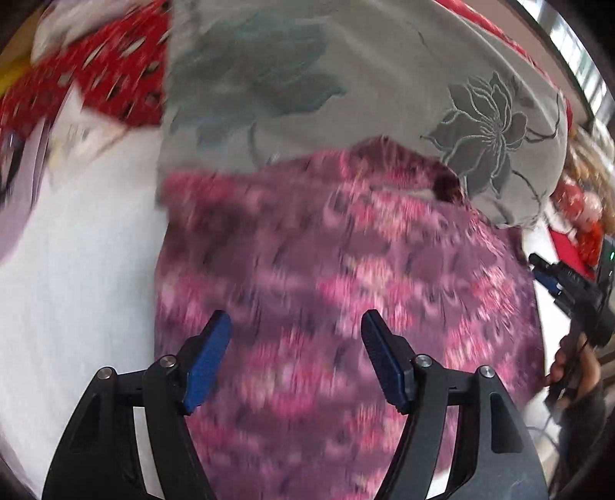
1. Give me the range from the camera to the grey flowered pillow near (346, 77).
That's 15.5 centimeters.
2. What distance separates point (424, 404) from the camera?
That's 5.1 centimeters.
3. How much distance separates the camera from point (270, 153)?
Maybe 19.3 centimeters.
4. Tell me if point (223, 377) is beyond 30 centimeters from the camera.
no
